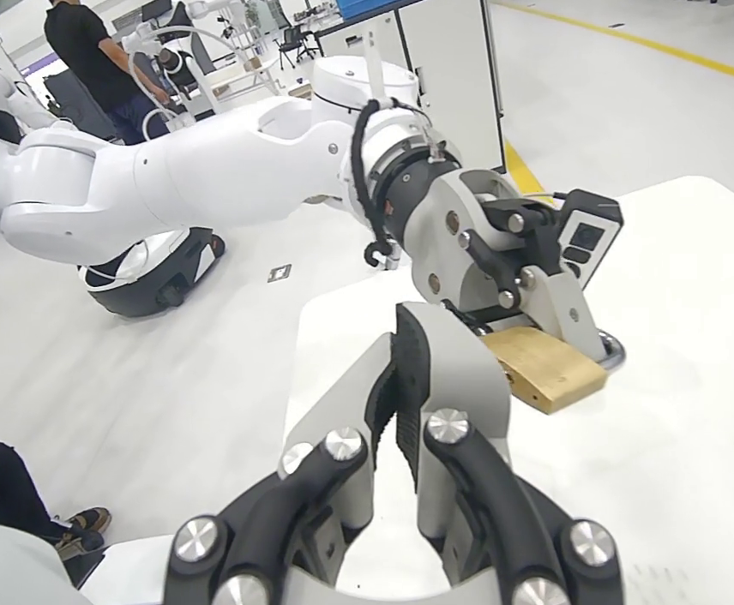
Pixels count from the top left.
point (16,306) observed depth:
3.36 m
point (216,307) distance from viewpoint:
2.39 m
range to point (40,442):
2.01 m
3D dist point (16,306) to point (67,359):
1.31 m
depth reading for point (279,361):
1.78 m
